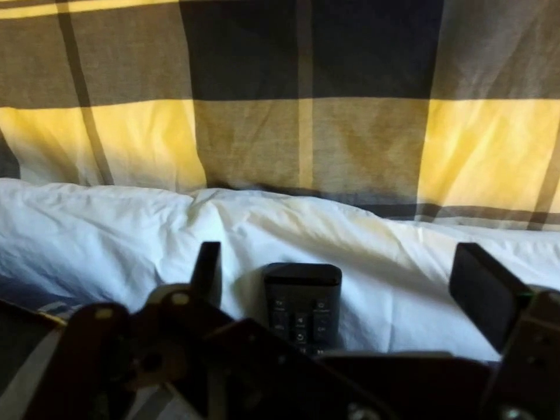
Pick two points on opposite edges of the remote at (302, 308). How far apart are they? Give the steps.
Physical size ≈ 4.6 cm
Edge pixels: (266, 307), (338, 310)
Apparent size = √((338 − 266)² + (310 − 307)²) = 72 px
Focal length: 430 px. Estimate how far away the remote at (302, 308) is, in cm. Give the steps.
Distance = focal length × physical size ÷ apparent size = 430 × 4.6 ÷ 72 = 27.5 cm
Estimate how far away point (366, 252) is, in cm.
27.8
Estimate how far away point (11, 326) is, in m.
0.225
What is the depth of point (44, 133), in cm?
31.9
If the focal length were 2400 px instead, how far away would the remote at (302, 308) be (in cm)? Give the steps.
Distance = focal length × physical size ÷ apparent size = 2400 × 4.6 ÷ 72 = 153.3 cm
